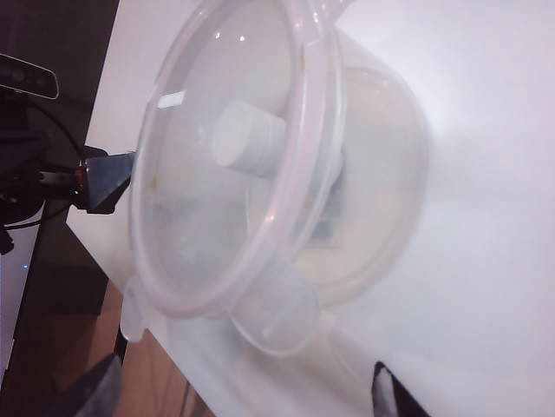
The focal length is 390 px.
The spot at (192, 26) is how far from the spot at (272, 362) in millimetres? 201 millimetres
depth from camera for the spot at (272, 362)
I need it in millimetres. 245 millimetres
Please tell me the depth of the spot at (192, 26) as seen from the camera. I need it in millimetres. 215 millimetres
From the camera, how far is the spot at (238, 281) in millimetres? 142 millimetres
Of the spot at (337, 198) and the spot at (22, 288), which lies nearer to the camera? the spot at (337, 198)
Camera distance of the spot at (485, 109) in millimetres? 168 millimetres
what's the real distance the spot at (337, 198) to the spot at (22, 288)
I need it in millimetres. 1297 millimetres
